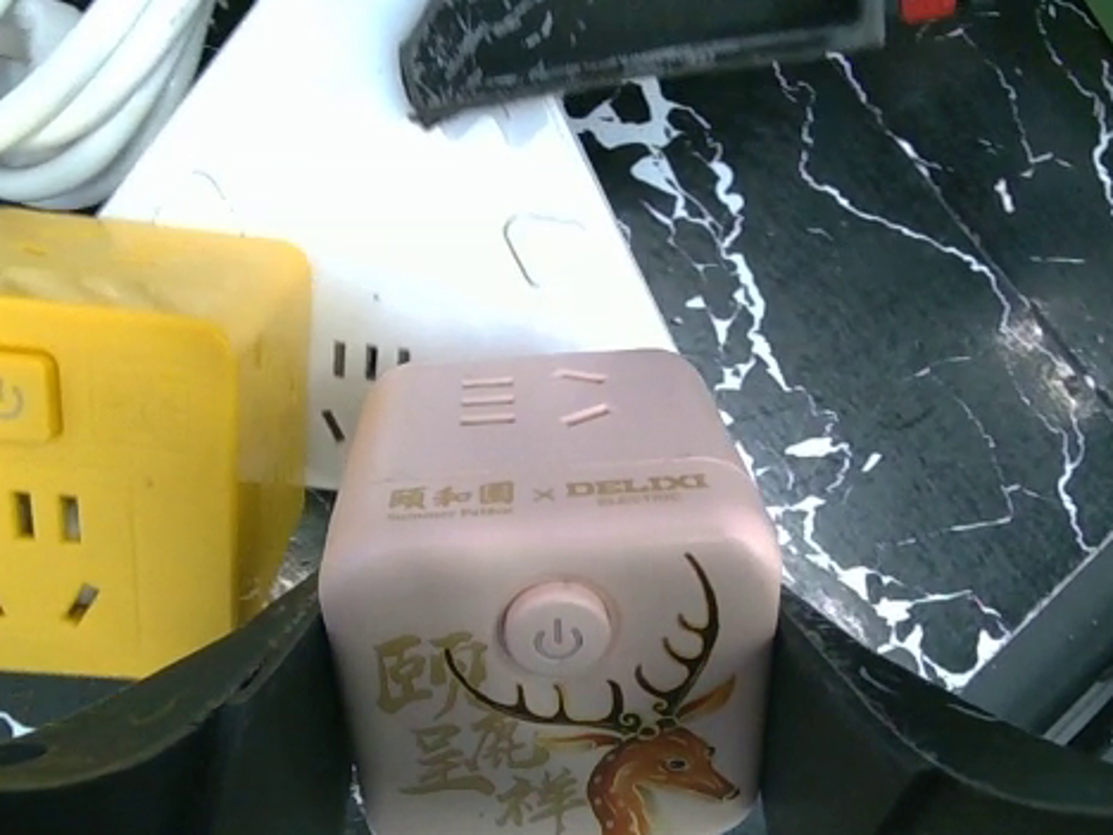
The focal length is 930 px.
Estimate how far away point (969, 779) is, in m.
0.071
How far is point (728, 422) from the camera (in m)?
0.235
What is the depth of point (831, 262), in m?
0.236
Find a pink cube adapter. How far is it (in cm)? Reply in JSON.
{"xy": [552, 612], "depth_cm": 10.9}
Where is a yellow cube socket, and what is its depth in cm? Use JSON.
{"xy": [39, 455], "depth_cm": 12.8}
